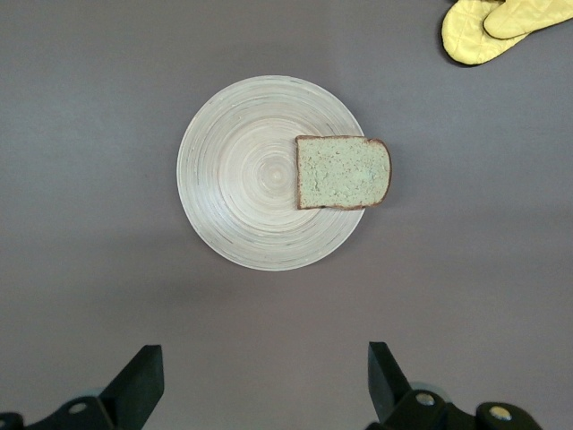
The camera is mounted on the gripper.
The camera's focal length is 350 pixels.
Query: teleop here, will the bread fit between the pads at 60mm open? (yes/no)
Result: No
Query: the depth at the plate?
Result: Roughly 566mm
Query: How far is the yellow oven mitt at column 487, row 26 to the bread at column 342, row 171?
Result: Roughly 302mm
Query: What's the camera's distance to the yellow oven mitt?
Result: Roughly 508mm
